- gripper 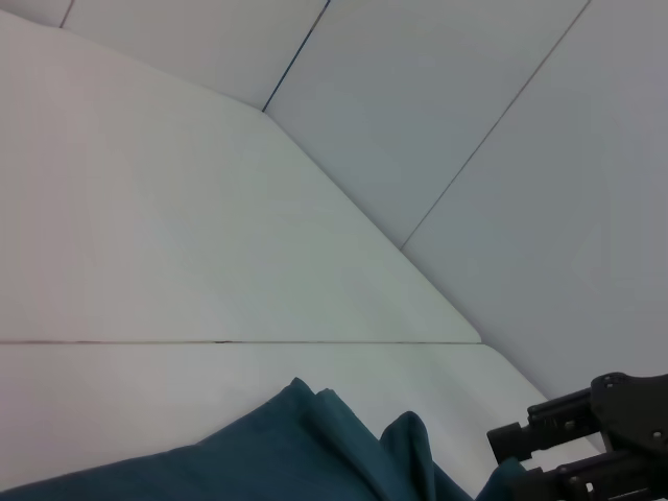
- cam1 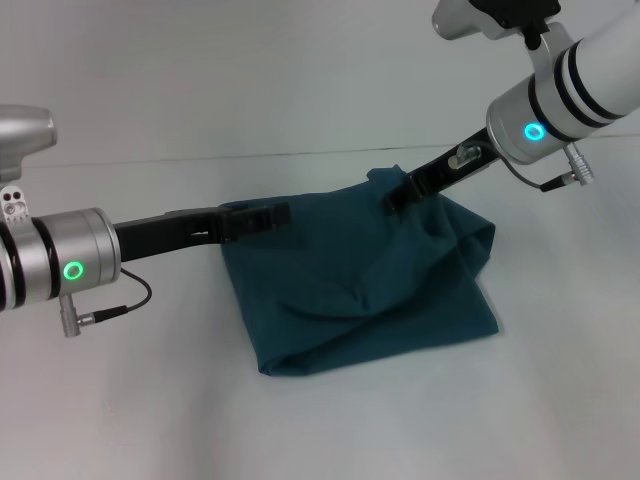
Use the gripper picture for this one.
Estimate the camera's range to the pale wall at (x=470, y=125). 885 mm
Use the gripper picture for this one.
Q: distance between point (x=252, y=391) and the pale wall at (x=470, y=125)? 578 mm
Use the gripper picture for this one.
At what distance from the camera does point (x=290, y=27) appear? 1041 mm
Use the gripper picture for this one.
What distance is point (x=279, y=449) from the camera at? 403 mm
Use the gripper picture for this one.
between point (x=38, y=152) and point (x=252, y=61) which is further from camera point (x=252, y=61)
